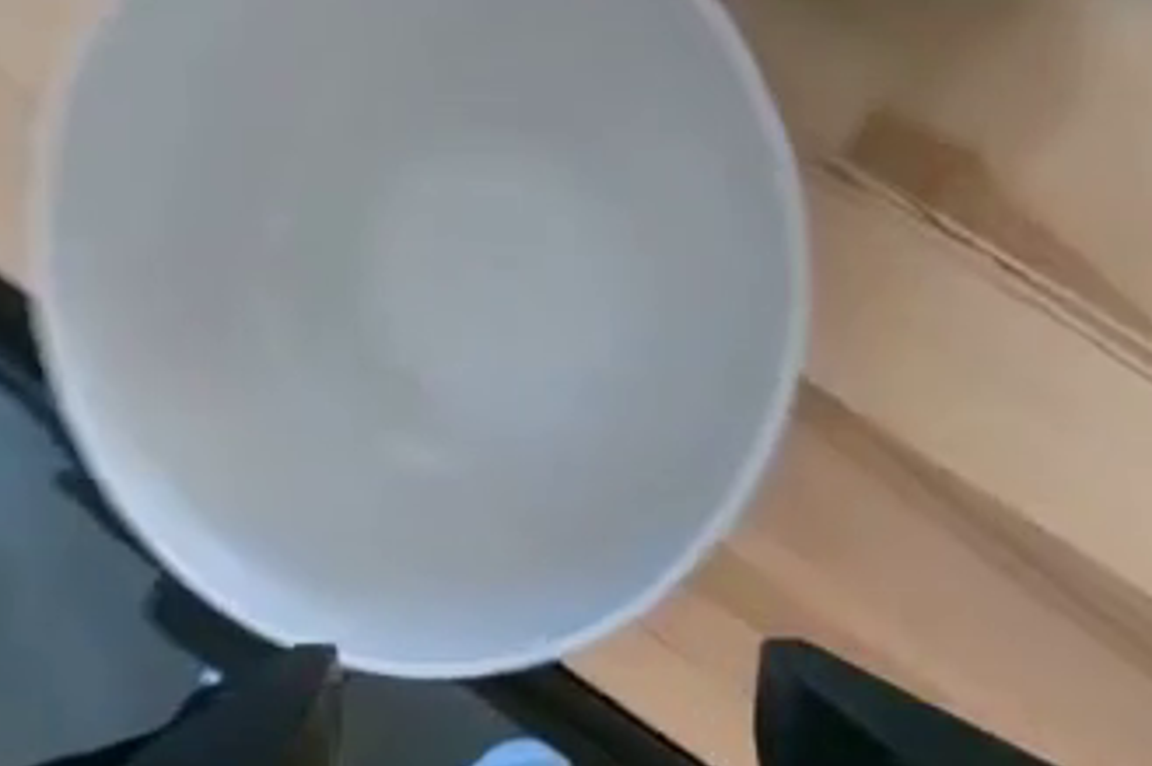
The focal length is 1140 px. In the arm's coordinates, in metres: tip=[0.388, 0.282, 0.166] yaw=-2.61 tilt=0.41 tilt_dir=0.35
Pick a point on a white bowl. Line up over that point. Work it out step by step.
White bowl: pixel (418, 267)
Where the gripper would land: (748, 450)
Gap right in the picture ~ -0.092 m
Gap up in the picture ~ 0.024 m
Picture right, in the arm's axes = (cos(yaw), sin(yaw)) = (cos(-2.61), sin(-2.61)) = (-0.862, -0.507)
Picture up, in the arm's axes = (-sin(yaw), cos(yaw)) = (0.507, -0.862)
Move = gap right * picture right + gap up * picture up = -0.092 * (-0.862, -0.507) + 0.024 * (0.507, -0.862) = (0.091, 0.026) m
Goal = tip + move = (0.388, 0.282) + (0.091, 0.026) = (0.479, 0.308) m
Length of the move = sqrt(0.091**2 + 0.026**2) = 0.095 m
Already lined up (within 0.02 m)? 0.095 >= 0.02, so no
